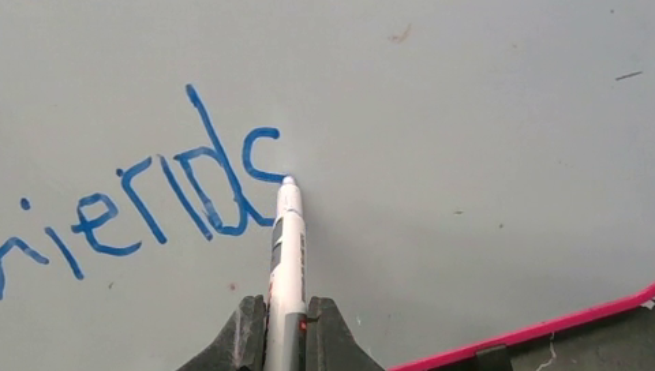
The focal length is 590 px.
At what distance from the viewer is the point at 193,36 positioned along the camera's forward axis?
181 mm

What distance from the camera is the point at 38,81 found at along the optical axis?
184mm

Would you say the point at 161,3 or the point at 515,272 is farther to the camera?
the point at 515,272

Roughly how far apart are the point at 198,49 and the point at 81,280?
0.323 ft

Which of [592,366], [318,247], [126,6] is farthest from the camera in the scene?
[592,366]

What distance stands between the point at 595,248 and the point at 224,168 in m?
0.139

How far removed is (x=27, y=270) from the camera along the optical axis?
8.39 inches

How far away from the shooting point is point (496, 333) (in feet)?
0.773

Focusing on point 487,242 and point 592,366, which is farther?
point 592,366

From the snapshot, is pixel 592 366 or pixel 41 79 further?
pixel 592 366

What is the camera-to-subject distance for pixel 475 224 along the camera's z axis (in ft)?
0.702

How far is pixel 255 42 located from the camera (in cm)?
18.3

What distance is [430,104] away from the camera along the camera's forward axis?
0.637 feet

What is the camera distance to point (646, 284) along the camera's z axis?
228 millimetres

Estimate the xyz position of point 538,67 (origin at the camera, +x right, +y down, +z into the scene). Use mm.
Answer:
(66, -37, 190)

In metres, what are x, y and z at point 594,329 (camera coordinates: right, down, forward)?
(0.117, 0.063, 0.255)

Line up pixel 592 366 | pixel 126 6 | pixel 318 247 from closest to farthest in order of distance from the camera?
pixel 126 6, pixel 318 247, pixel 592 366

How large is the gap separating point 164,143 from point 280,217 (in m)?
0.048

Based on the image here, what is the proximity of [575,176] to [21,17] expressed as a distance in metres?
0.184

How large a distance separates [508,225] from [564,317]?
0.168ft

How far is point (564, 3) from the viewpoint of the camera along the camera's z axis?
0.598 ft

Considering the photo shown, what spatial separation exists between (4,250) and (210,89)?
98mm

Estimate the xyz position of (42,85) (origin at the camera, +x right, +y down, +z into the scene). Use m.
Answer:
(-0.088, -0.031, 0.185)
